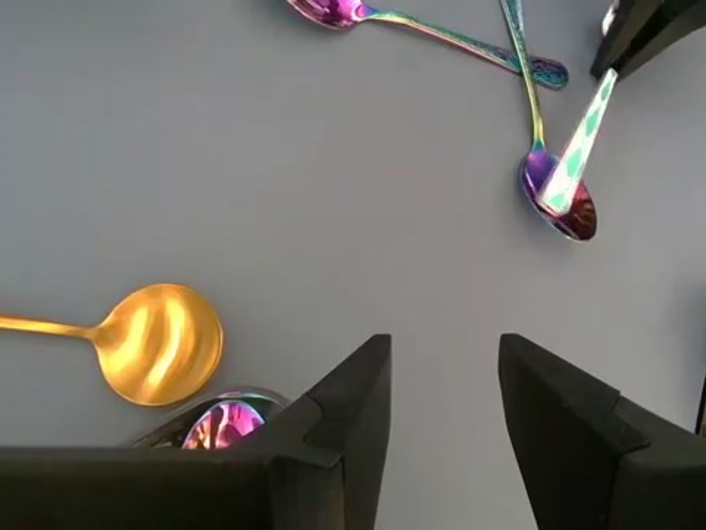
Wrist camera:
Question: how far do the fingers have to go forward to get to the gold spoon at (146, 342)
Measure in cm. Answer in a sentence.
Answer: Along where the gripper points, the separation between its tips and the gold spoon at (146, 342) is 7.2 cm.

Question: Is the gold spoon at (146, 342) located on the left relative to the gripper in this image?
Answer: Yep

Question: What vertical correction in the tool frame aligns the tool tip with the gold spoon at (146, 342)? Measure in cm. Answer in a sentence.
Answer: For the arm to point straight at the gold spoon at (146, 342), its up/down shift in the tool frame is 3.7 cm down.

